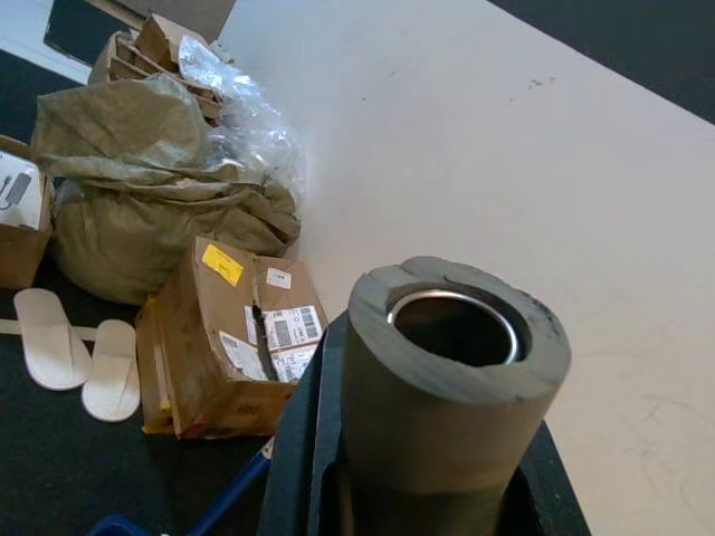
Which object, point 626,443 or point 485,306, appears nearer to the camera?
point 485,306

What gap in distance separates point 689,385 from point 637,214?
0.239 m

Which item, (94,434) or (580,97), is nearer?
(580,97)

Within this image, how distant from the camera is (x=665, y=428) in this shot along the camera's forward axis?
1.880 feet

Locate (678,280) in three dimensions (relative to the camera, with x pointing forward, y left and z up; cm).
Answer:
(59.3, -42.6, -2.7)

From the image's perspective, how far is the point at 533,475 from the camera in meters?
0.068

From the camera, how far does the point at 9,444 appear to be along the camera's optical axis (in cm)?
79.2

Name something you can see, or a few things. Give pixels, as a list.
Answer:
- grey foam-covered broom handle [453, 367]

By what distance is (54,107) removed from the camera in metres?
0.963

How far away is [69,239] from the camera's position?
1.006 metres

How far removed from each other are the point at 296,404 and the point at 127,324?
3.840 ft

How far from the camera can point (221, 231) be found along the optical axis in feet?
3.529

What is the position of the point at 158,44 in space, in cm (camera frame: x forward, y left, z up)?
(133.1, 60.0, 64.8)

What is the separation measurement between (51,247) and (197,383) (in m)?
0.515

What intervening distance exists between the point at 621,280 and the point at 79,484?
98.0cm

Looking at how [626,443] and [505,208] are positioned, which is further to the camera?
[505,208]

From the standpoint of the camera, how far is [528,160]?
0.781 metres

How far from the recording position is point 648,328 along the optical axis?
23.85 inches
